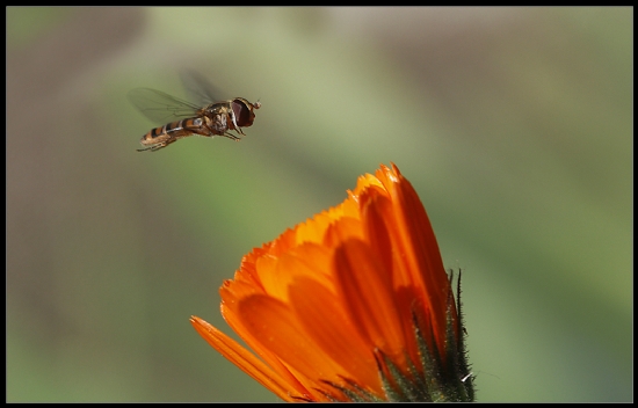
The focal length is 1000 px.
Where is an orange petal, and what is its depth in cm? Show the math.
Location: (369, 296)
Opposite edges: (346, 241), (394, 357)
Span in pixels = sqrt((394 - 346)^2 + (357 - 241)^2) = 126 px
Actual span ≈ 1.1 cm
Depth = focal length * actual span / span in pixels = 1000 * 1.1 / 126 = 8.7 cm
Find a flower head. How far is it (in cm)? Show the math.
Location: (349, 304)
Opposite edges: (196, 327), (451, 290)
Span in pixels = sqrt((451 - 196)^2 + (327 - 290)^2) = 258 px
Actual span ≈ 2.3 cm
Depth = focal length * actual span / span in pixels = 1000 * 2.3 / 258 = 8.9 cm
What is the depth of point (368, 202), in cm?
8.5
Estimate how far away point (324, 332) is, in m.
0.085
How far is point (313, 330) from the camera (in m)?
0.085
